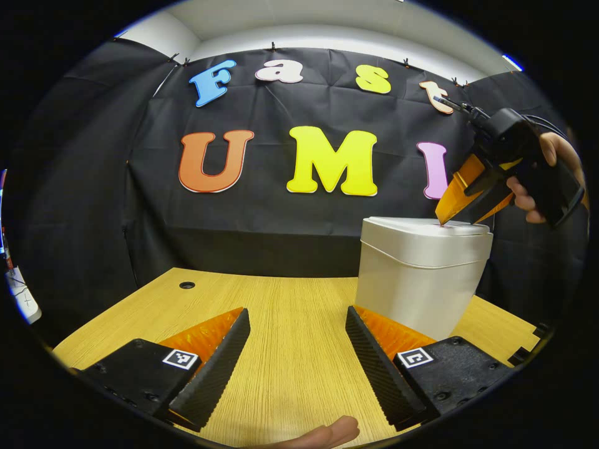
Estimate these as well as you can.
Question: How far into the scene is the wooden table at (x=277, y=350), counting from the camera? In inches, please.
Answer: 12.0 inches.

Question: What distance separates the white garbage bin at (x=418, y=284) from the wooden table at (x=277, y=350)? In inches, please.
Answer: 11.1 inches.

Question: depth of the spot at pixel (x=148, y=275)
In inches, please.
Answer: 24.5 inches.

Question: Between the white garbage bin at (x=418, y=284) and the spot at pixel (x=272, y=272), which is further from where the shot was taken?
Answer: The spot at pixel (x=272, y=272).

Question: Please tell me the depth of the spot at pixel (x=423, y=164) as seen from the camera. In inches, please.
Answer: 27.6 inches.

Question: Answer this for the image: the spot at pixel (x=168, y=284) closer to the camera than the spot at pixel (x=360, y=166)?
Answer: Yes.

